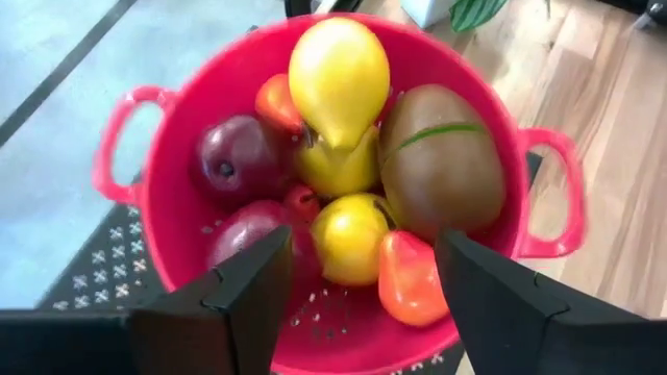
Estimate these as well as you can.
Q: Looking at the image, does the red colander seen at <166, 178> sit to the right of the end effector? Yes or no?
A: no
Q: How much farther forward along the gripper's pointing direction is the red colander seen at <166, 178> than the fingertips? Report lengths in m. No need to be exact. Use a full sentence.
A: Moving straight along its axis, the tool tip reaches the level of the red colander seen at <166, 178> after 0.03 m.
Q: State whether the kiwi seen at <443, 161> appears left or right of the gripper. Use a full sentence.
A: To line up with the kiwi seen at <443, 161>, the gripper must shift right.
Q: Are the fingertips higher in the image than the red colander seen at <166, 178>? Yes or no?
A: No.
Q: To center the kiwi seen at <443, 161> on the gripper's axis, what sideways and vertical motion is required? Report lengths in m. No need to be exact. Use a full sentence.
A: The alignment correction needed for the kiwi seen at <443, 161> in the gripper's frame is 0.03 m to the right and 0.02 m up.
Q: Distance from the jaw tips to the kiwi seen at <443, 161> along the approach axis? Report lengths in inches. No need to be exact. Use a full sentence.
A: In the gripper's forward direction, the gap from the tips to the kiwi seen at <443, 161> measures 1 in.
